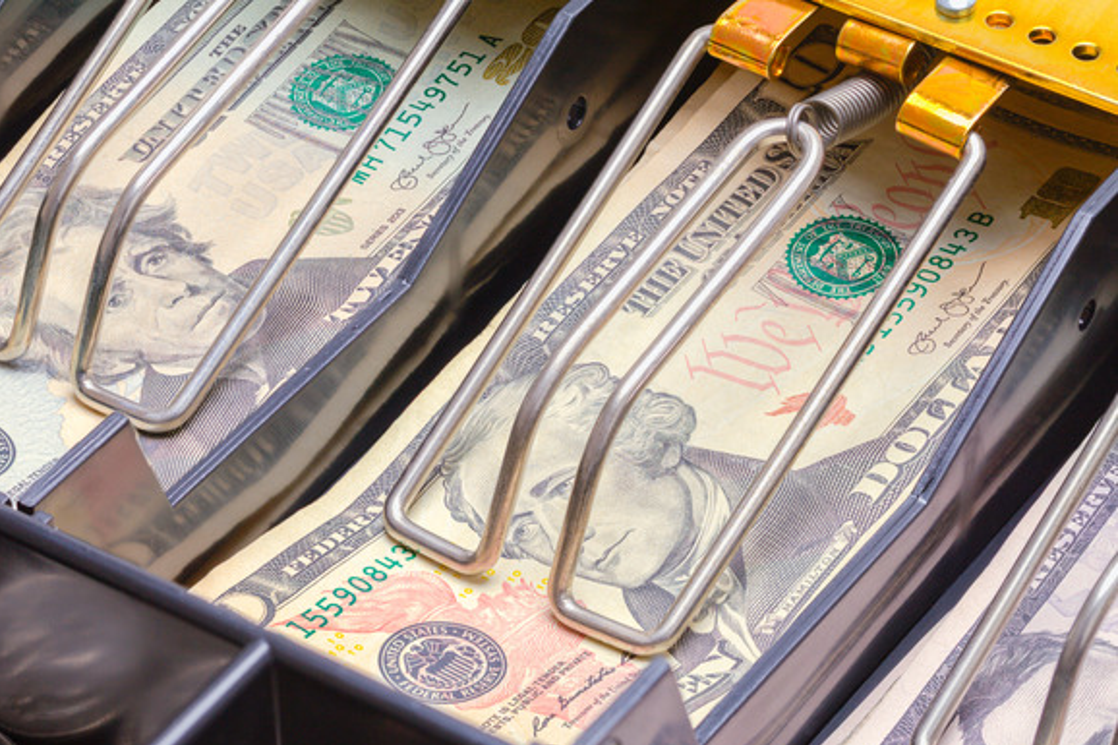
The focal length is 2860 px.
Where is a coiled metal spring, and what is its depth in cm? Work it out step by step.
Position in the image: (846, 109)
Edges: (788, 128), (902, 89)
Size in pixels = √((902 − 788)² + (128 − 89)²) = 120 px
Actual size ≈ 1.6 cm
Distance = focal length × actual size / size in pixels = 2860 × 1.6 / 120 = 38.1 cm
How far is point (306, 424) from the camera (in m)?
0.388
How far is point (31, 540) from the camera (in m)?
0.332
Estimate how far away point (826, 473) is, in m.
0.381
